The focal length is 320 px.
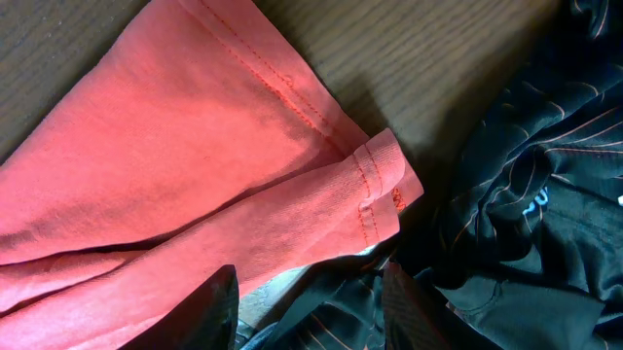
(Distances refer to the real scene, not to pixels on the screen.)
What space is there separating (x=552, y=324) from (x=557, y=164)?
0.08m

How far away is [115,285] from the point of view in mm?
161

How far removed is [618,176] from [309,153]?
151 mm

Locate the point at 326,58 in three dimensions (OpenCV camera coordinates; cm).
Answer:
(0.8, -5.3, 14.5)

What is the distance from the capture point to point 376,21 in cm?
14.0

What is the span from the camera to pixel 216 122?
0.449ft

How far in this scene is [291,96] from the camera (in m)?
0.14

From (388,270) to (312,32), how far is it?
105 mm

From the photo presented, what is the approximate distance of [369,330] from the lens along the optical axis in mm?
196

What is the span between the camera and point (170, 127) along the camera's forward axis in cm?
13.6

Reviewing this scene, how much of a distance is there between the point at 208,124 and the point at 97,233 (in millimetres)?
80

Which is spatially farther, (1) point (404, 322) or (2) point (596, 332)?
(2) point (596, 332)

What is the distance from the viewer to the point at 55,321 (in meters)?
0.17

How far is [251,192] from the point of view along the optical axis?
15.6 centimetres

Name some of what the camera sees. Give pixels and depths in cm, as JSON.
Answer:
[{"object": "red hem", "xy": [375, 180], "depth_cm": 13.7}, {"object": "black jersey", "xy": [526, 194], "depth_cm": 14.0}]

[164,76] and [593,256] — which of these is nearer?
[164,76]

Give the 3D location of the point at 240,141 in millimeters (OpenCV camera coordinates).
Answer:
(-31, -15, 143)

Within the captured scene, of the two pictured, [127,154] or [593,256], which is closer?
[127,154]
